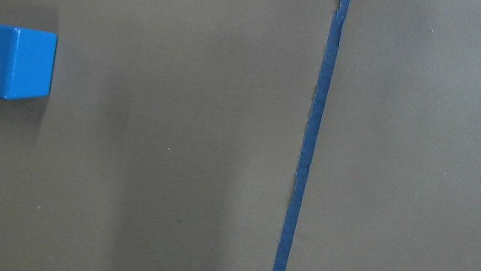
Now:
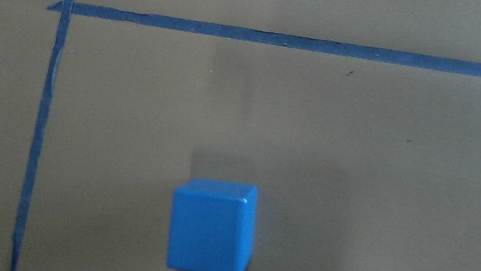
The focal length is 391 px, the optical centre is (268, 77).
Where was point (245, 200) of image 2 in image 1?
[18, 30]
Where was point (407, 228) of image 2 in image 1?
[193, 77]
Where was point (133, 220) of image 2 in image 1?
out of view
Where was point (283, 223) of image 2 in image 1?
[81, 71]
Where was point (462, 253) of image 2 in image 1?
[240, 101]
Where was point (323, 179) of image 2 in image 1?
[121, 32]
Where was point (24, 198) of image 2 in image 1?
out of view
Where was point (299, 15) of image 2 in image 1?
out of view
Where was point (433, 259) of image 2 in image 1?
[214, 105]
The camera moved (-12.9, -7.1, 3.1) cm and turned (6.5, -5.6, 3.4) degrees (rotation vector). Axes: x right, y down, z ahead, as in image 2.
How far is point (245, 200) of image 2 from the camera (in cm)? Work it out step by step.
Same point in image 1: (18, 30)
Lens distortion: small
With the camera's turn undone = (18, 30) rotated by (-6.5, 5.6, -3.4) degrees = (69, 89)
Shift in x = 69 - 245 = -176 px
Pixels from centre = 69 - 268 = -199 px
Depth = (focal length * move right - pixels from centre * move ahead) / shift = (391 * (-12.9) - (-199) * 3.1) / (-176) = (-5043.9 - (-616.9)) / (-176) = -4427 / (-176) = 25.2 cm
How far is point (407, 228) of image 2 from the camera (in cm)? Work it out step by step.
Same point in image 1: (193, 77)
Lens distortion: small
With the camera's turn undone = (193, 77) rotated by (-6.5, 5.6, -3.4) degrees = (233, 125)
Shift in x = 233 - 407 = -174 px
Pixels from centre = 233 - 268 = -35 px
Depth = (focal length * move right - pixels from centre * move ahead) / shift = (391 * (-12.9) - (-35) * 3.1) / (-174) = (-5043.9 - (-108.5)) / (-174) = -4935.4 / (-174) = 28.4 cm
